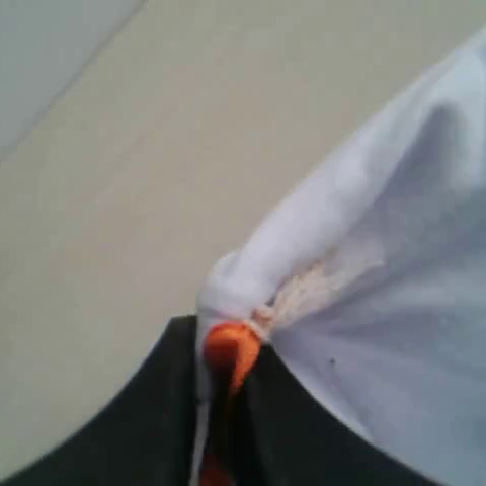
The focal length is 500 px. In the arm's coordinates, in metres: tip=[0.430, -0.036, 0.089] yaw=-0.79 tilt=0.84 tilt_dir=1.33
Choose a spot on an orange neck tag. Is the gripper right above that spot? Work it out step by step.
Orange neck tag: at (230, 349)
Spot straight below the gripper: (335, 368)
Error right in the picture ≈ 0.017 m (measured parallel to the ground, though from here the point appears left of the landing spot)
Error up in the picture ≈ -0.001 m
Picture right, in the arm's axes = (cos(yaw), sin(yaw)) = (cos(-0.79), sin(-0.79)) = (0.704, -0.710)
Picture up, in the arm's axes = (-sin(yaw), cos(yaw)) = (0.710, 0.704)
Move = error right × picture right + error up × picture up = 0.017 × (0.704, -0.710) + (-0.001) × (0.710, 0.704) = (0.011, -0.013) m
Target = tip + move = (0.430, -0.036) + (0.011, -0.013) = (0.441, -0.049) m
Distance to move = √(0.011² + (-0.013)²) = 0.017 m
Lined up (within 0.02 m)? 0.017 < 0.02, so yes
